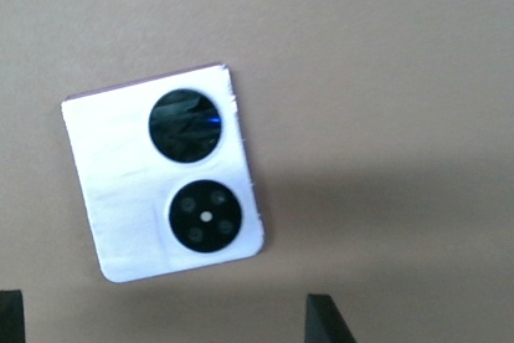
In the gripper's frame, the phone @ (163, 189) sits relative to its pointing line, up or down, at 29 mm up.
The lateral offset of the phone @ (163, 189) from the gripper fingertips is 5 mm left.
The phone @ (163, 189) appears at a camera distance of 208 mm.
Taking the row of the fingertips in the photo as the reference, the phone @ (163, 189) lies above it.
